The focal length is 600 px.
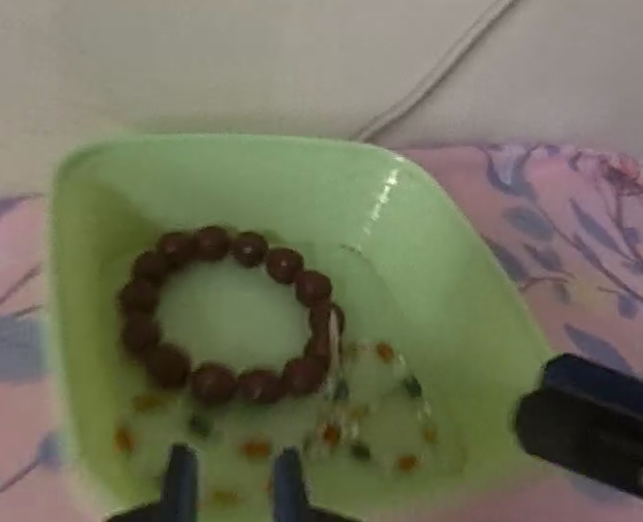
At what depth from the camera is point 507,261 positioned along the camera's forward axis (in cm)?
34.2

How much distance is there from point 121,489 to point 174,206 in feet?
0.47

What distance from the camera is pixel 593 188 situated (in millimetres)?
448

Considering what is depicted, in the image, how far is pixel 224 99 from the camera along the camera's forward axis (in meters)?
0.27

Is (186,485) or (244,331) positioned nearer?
(186,485)

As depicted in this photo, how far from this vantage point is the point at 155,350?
0.21 metres

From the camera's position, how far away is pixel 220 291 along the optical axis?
250 mm

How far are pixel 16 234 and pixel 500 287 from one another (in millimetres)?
209

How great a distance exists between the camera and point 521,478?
0.768 ft

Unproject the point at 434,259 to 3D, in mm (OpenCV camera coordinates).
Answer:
(51, -2, 270)

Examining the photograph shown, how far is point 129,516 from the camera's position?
88 mm

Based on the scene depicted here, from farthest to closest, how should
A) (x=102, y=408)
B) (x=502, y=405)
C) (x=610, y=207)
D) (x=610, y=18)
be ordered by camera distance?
1. (x=610, y=207)
2. (x=610, y=18)
3. (x=502, y=405)
4. (x=102, y=408)

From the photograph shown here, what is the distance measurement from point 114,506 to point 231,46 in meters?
0.20

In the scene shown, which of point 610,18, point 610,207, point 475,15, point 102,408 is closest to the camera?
point 102,408

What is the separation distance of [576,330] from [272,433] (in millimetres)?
199

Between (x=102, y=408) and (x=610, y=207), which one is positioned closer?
(x=102, y=408)

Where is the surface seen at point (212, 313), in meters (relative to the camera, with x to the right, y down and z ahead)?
(-0.044, 0.021, 0.241)

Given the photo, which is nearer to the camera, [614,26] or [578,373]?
[578,373]

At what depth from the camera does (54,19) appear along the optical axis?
198 millimetres

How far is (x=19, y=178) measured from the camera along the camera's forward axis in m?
0.24

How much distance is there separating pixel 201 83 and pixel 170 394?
0.14m

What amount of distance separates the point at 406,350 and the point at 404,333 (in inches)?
0.40

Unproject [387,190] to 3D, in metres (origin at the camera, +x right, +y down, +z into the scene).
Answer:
(0.032, -0.034, 0.284)
